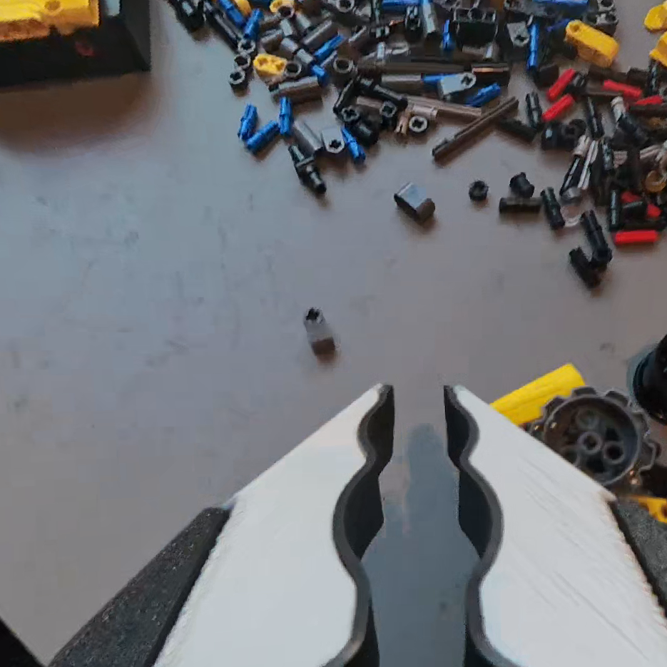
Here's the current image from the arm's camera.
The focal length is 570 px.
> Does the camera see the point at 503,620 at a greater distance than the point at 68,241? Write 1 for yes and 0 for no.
0
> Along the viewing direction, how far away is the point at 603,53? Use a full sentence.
The point at 603,53 has a depth from the camera of 24.9 cm.
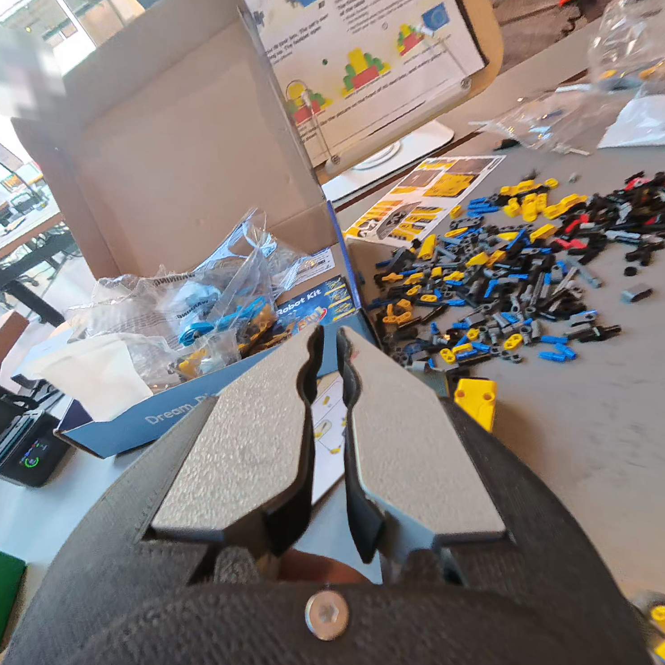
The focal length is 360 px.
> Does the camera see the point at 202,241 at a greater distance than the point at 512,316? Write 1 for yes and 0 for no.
1
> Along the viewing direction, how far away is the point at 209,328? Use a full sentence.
The point at 209,328 has a depth from the camera of 37.0 cm.
